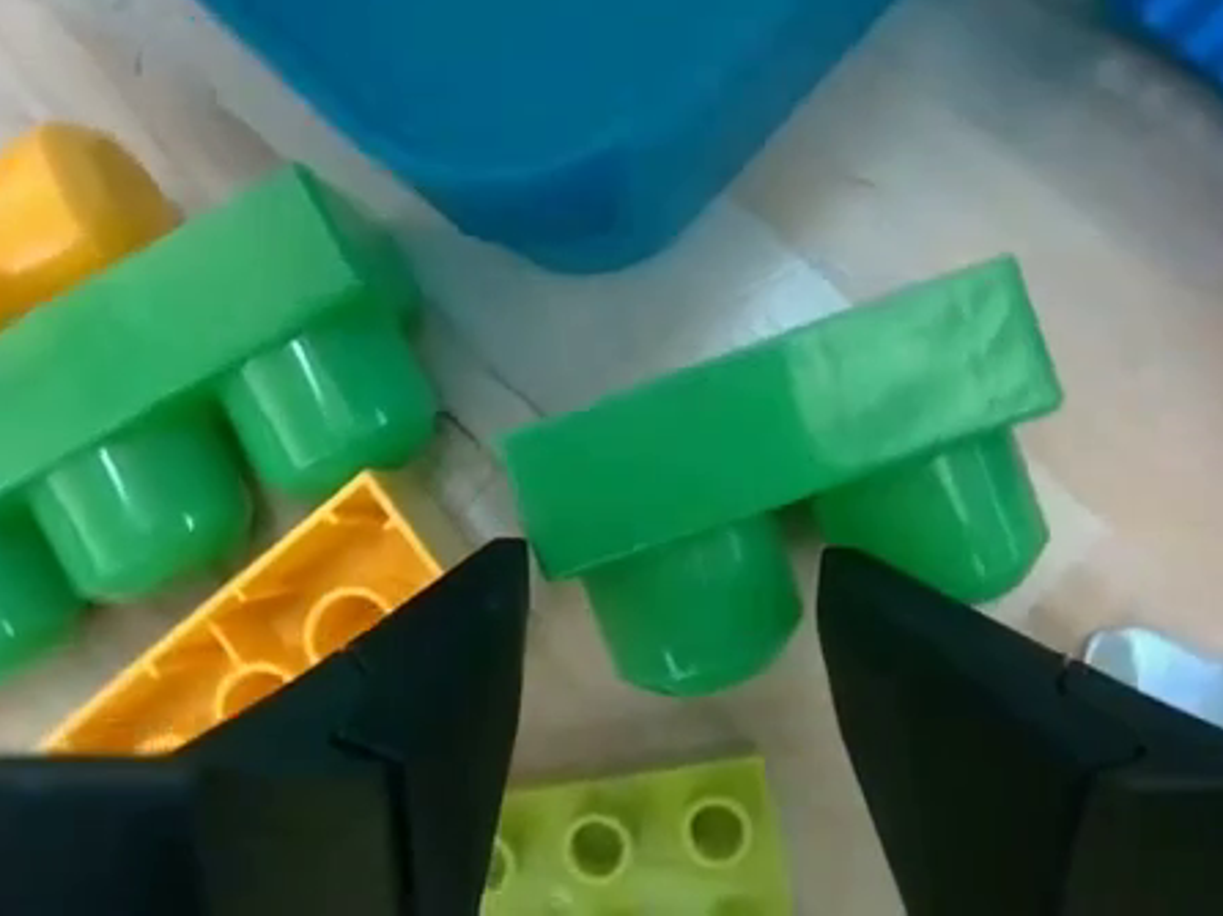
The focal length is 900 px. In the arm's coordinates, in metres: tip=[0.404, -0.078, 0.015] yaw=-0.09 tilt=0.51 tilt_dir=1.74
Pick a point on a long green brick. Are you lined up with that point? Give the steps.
Long green brick: pixel (45, 451)
Where the gripper would land: (677, 580)
Gap right in the picture ≈ -0.082 m
Gap up in the picture ≈ 0.016 m
Picture right, in the arm's axes = (cos(yaw), sin(yaw)) = (cos(-0.09), sin(-0.09)) = (0.996, -0.090)
Picture up, in the arm's axes = (-sin(yaw), cos(yaw)) = (0.090, 0.996)
Move = gap right · picture right + gap up · picture up = -0.082 · (0.996, -0.090) + 0.016 · (0.090, 0.996) = (-0.080, 0.023) m
Target = tip + move = (0.404, -0.078) + (-0.080, 0.023) = (0.324, -0.055) m
Distance to move = √((-0.080)² + 0.023²) = 0.083 m
Lined up (within 0.02 m)? 0.083 ≥ 0.02, so no
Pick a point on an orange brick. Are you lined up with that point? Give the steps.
Orange brick: pixel (275, 618)
Where the gripper would land: (677, 580)
Gap right in the picture ≈ -0.055 m
Gap up in the picture ≈ -0.006 m
Picture right, in the arm's axes = (cos(yaw), sin(yaw)) = (cos(-0.09), sin(-0.09)) = (0.996, -0.090)
Picture up, in the arm's axes = (-sin(yaw), cos(yaw)) = (0.090, 0.996)
Move = gap right · picture right + gap up · picture up = -0.055 · (0.996, -0.090) + (-0.006) · (0.090, 0.996) = (-0.055, -0.001) m
Target = tip + move = (0.404, -0.078) + (-0.055, -0.001) = (0.349, -0.079) m
Distance to move = √((-0.055)² + (-0.001)²) = 0.055 m
Lined up (within 0.02 m)? 0.055 ≥ 0.02, so no
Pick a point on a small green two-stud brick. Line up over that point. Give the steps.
Small green two-stud brick: pixel (796, 464)
Where the gripper would land: (677, 580)
Gap right in the picture ≈ 0.014 m
Gap up in the picture ≈ 0.013 m
Picture right, in the arm's axes = (cos(yaw), sin(yaw)) = (cos(-0.09), sin(-0.09)) = (0.996, -0.090)
Picture up, in the arm's axes = (-sin(yaw), cos(yaw)) = (0.090, 0.996)
Move = gap right · picture right + gap up · picture up = 0.014 · (0.996, -0.090) + 0.013 · (0.090, 0.996) = (0.015, 0.012) m
Target = tip + move = (0.404, -0.078) + (0.015, 0.012) = (0.419, -0.066) m
Distance to move = √(0.015² + 0.012²) = 0.019 m
Lined up before moving (within 0.02 m)? 0.019 < 0.02, so yes
